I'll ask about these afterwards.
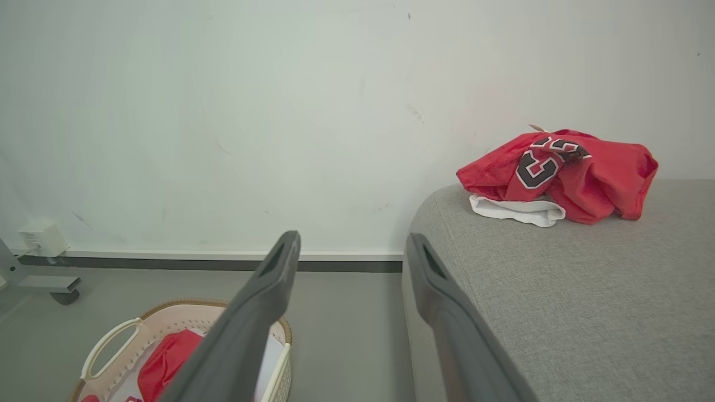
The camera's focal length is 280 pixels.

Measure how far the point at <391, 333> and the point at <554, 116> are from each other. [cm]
58.0

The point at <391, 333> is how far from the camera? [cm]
62.2

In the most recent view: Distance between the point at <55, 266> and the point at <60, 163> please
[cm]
40.5

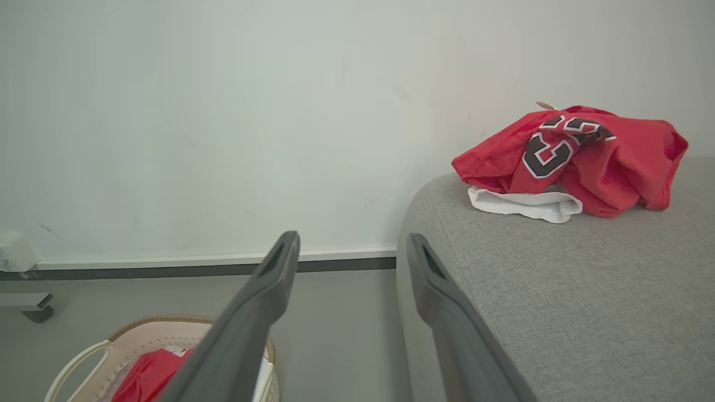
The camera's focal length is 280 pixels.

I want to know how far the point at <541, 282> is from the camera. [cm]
22.7

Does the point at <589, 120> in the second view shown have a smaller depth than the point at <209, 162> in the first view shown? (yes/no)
Yes.

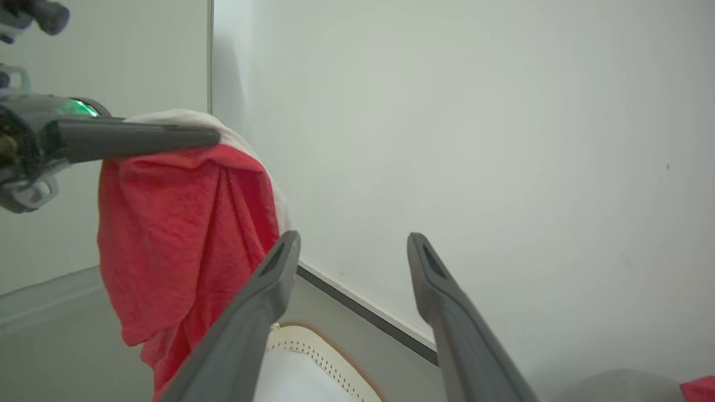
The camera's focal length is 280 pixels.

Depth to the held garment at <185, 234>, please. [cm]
16.5

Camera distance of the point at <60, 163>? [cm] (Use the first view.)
64.4

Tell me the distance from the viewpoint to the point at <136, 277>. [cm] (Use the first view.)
78.6

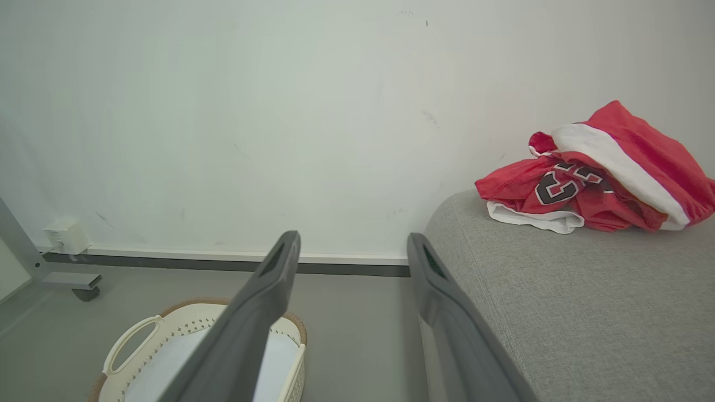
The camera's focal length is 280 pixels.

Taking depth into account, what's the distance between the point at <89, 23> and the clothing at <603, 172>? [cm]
91.0

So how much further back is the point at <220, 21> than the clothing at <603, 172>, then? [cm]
22.2

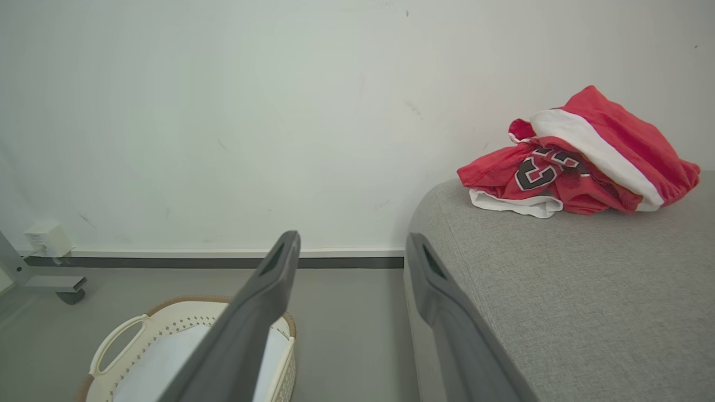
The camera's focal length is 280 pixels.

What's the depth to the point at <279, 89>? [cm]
54.7

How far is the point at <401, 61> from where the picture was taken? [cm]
51.0

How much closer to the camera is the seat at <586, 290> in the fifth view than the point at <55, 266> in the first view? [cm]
58.2

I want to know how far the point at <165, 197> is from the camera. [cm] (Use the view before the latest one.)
71.3

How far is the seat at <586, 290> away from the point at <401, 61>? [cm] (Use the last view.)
47.7

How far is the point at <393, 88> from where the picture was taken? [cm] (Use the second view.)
48.3

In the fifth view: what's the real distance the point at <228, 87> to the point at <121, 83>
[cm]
23.6

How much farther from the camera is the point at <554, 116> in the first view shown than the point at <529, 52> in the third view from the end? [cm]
9.0

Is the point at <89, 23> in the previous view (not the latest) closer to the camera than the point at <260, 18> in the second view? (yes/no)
No.

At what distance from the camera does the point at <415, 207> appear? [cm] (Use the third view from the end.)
65.3

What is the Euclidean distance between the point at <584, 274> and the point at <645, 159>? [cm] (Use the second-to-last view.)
13.6

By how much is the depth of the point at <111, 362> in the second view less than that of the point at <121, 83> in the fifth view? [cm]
12.2

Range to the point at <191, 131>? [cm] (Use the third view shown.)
15.7

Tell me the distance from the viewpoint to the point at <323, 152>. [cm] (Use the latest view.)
61.5

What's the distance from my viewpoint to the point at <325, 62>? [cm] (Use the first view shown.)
51.0

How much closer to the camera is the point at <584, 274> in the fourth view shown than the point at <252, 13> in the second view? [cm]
15.5

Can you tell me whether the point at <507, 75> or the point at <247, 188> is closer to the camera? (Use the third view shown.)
point at <247, 188>

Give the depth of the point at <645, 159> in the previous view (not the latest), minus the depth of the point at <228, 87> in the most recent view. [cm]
-28.7

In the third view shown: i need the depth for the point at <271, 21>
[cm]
79.3

